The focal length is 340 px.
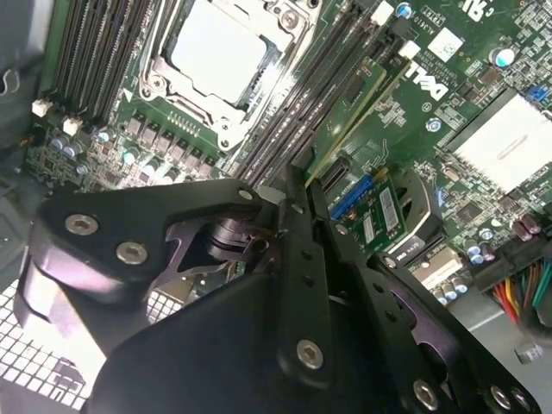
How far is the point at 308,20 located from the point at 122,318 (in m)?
0.161

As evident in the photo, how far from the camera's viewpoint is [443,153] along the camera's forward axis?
202 millimetres

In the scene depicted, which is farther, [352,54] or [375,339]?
[352,54]

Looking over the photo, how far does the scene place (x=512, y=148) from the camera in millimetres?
182

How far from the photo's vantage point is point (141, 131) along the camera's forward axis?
0.220m

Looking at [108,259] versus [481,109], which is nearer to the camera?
[108,259]

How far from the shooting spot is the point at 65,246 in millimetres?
67

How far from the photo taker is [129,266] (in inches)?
2.77

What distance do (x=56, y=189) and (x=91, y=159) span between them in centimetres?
4.2

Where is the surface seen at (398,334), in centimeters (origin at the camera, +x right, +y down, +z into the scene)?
(2.9, 3.1, 8.1)

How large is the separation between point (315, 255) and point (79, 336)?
60 millimetres

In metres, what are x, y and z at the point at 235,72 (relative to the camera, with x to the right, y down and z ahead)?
(-0.021, -0.072, 0.187)

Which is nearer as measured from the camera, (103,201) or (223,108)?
(103,201)

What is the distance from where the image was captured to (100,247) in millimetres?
71

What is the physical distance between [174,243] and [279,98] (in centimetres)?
12.5

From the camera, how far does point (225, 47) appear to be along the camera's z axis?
180 mm

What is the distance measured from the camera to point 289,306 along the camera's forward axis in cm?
7.4

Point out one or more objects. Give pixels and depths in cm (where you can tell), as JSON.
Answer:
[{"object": "socket", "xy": [220, 52], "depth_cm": 18.1}, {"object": "green board", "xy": [357, 103]}]
